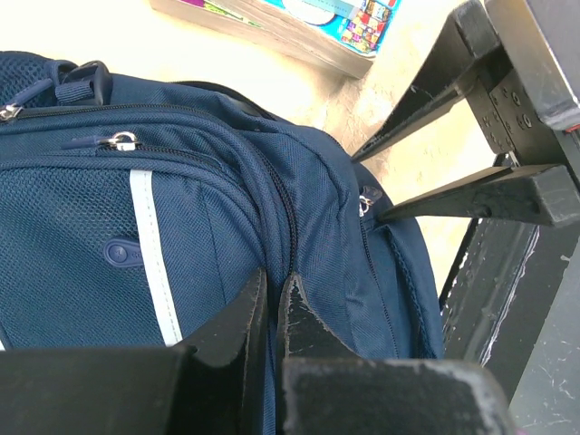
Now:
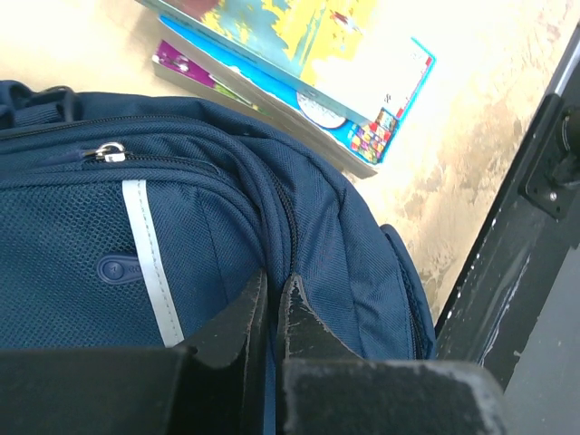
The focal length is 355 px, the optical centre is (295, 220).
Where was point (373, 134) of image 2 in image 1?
[366, 26]
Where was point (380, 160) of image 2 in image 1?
[374, 50]
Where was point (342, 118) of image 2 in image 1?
[330, 13]
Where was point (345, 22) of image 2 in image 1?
out of view
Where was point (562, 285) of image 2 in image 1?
out of view
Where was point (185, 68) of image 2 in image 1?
out of view
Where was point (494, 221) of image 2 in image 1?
hidden
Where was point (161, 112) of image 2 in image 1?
moved
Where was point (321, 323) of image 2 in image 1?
on the gripper
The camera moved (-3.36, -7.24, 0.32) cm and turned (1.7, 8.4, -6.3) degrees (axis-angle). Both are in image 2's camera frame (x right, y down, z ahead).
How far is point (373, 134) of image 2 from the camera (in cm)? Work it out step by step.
Same point in image 1: (366, 26)
Lens distortion: small
With the camera's turn undone = (366, 26) rotated by (-1.7, -8.4, 6.3) degrees = (332, 49)
Disparity in y = 49 - 134 = -85 px
Pixels from centre = 49 - 220 = -171 px
Depth = (focal length * move down - pixels from centre * move ahead) / disparity = (355 * (-7.24) - (-171) * 0.32) / (-85) = (-2570.2 - (-54.72)) / (-85) = -2515.48 / (-85) = 29.6 cm
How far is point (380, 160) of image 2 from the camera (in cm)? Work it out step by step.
Same point in image 1: (374, 50)
Lens distortion: small
With the camera's turn undone = (374, 50) rotated by (-1.7, -8.4, 6.3) degrees = (337, 73)
Disparity in y = 73 - 160 = -87 px
Pixels from centre = 73 - 220 = -147 px
Depth = (focal length * move down - pixels from centre * move ahead) / disparity = (355 * (-7.24) - (-147) * 0.32) / (-87) = (-2570.2 - (-47.04)) / (-87) = -2523.16 / (-87) = 29.0 cm
